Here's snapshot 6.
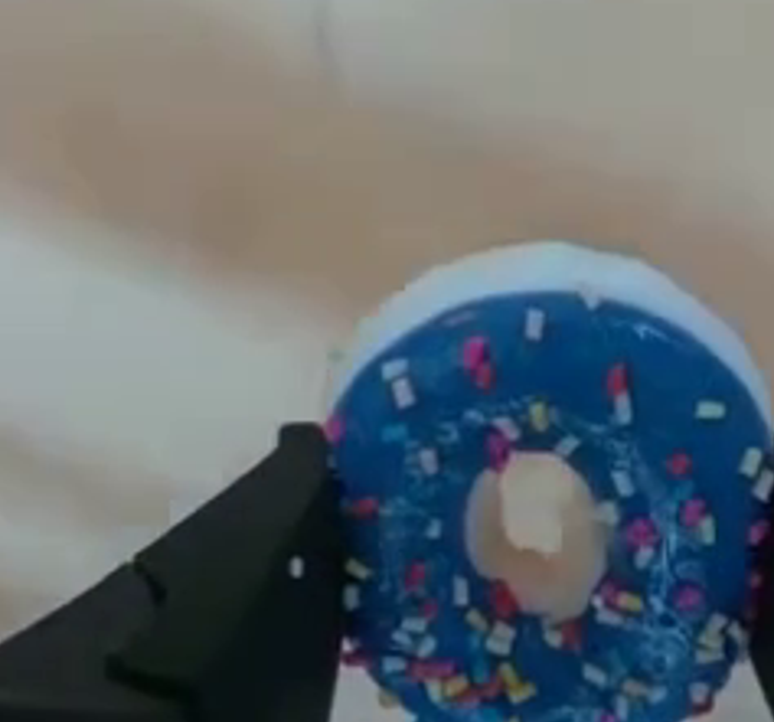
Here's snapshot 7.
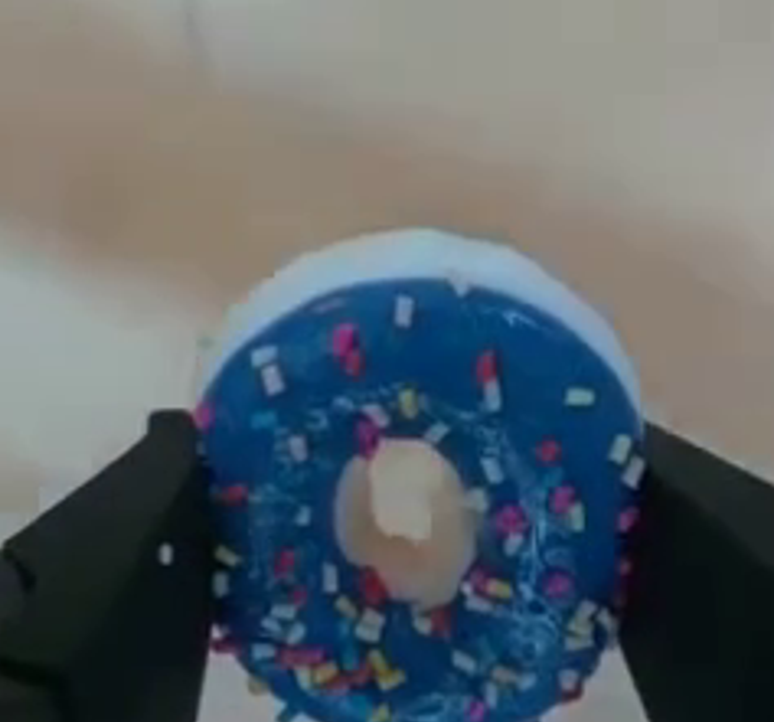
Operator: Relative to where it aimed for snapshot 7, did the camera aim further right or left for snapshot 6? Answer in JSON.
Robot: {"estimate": "left"}
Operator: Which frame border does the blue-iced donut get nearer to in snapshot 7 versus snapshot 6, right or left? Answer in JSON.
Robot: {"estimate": "left"}
